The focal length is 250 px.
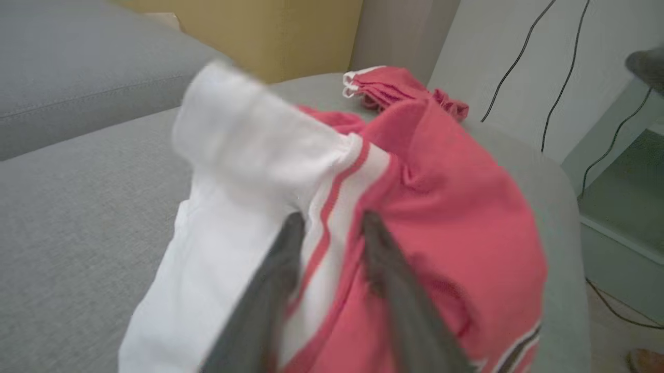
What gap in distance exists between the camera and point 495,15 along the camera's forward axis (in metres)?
0.718

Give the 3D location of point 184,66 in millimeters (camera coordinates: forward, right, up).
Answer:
(478, -285, 254)

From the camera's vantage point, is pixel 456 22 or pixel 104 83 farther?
pixel 456 22

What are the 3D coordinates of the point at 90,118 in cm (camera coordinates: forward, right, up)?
(37.0, -36.9, 12.0)

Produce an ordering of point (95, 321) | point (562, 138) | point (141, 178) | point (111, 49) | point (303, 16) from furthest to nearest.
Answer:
1. point (562, 138)
2. point (303, 16)
3. point (111, 49)
4. point (141, 178)
5. point (95, 321)

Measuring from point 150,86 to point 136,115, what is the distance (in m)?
0.058

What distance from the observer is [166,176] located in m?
0.196

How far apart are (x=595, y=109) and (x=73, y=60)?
1.218 metres

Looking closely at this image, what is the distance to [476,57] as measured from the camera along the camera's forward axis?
0.793 metres

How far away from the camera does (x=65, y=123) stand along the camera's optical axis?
0.347m

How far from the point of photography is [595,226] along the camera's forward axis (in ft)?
2.063

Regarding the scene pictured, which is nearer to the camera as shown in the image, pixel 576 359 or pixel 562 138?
pixel 576 359

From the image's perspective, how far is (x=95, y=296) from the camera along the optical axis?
12.4 cm

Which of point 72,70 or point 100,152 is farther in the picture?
point 72,70

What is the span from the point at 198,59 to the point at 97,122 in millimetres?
235

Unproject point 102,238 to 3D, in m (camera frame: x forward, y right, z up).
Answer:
(0.148, -0.139, -0.025)

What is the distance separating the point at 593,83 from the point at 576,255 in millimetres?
749

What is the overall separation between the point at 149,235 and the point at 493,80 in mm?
980

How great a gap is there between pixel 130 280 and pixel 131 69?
0.454 metres

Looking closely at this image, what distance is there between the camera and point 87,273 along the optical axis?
0.432 feet

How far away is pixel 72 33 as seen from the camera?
45.3 cm

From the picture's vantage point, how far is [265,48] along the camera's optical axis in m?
0.567

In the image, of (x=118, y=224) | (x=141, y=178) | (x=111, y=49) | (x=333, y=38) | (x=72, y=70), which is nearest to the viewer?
(x=118, y=224)
